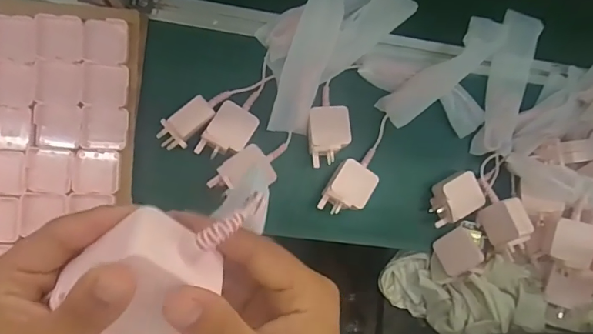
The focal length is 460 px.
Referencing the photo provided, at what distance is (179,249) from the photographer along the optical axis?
23.0 centimetres

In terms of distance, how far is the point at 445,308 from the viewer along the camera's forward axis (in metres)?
0.729

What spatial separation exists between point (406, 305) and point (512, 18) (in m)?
0.509

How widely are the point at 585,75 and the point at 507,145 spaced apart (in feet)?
0.644

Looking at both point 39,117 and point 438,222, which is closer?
point 39,117

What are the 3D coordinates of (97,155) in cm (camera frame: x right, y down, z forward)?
(-28.0, -1.6, 64.1)

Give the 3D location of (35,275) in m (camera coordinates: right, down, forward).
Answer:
(-0.135, 0.056, 0.236)

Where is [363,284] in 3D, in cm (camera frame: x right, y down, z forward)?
(14.6, 25.4, 98.8)

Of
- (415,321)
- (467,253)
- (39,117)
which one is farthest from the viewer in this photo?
(415,321)

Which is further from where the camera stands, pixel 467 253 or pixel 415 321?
pixel 415 321

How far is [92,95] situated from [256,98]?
230 millimetres

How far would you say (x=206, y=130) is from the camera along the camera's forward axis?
2.145 ft

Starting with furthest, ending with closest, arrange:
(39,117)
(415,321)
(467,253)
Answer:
(415,321) > (467,253) > (39,117)

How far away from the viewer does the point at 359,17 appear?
710 millimetres

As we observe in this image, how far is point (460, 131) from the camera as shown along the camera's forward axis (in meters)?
0.725

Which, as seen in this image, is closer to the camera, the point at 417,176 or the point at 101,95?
the point at 101,95

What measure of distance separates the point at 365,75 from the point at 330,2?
4.73 inches

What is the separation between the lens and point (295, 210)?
2.338 feet

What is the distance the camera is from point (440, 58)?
0.710 m

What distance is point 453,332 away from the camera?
0.728 meters

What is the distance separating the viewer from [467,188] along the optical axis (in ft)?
2.347

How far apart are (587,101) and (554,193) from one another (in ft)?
0.604

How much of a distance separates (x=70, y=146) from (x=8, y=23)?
184 mm
